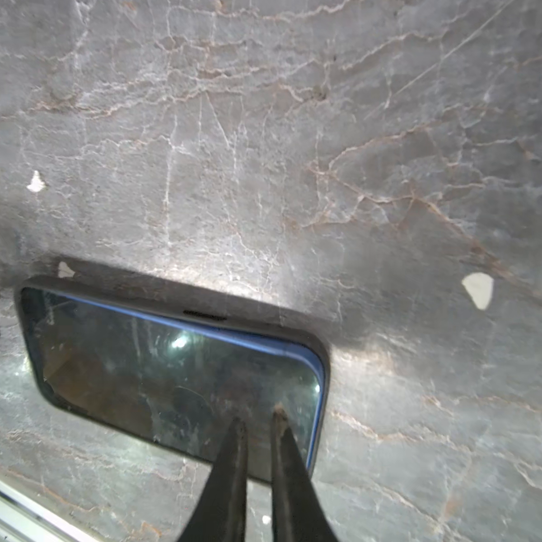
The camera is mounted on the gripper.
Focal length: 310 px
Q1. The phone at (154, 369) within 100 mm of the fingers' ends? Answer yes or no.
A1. Yes.

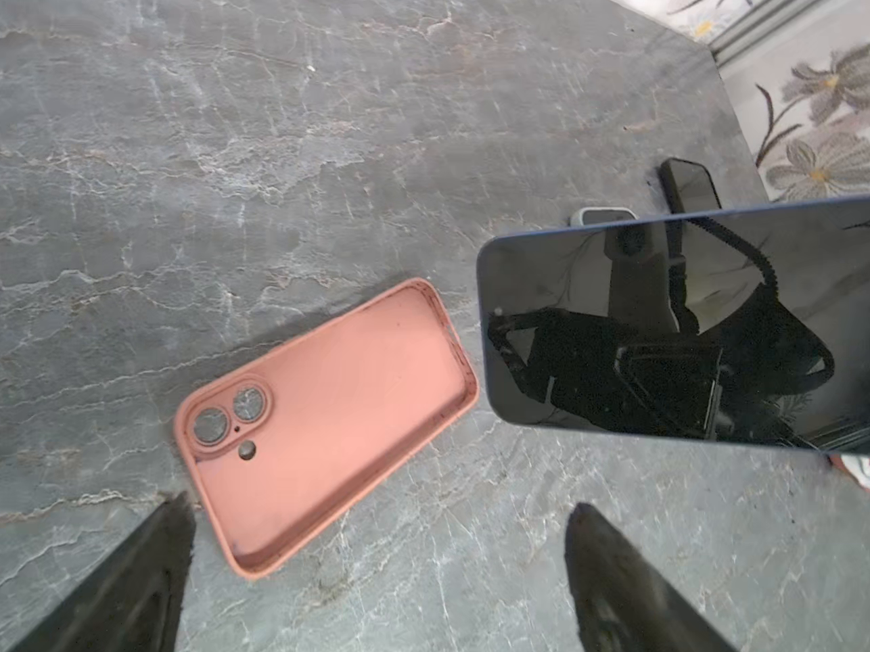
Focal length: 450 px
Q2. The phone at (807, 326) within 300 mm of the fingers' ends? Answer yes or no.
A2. Yes.

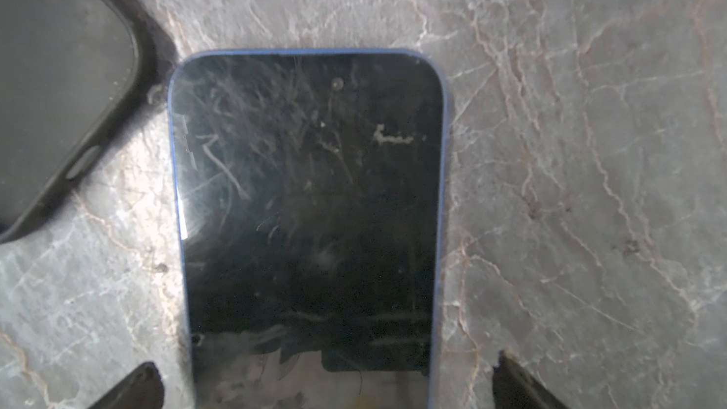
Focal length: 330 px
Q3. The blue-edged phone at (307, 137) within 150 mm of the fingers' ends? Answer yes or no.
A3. Yes.

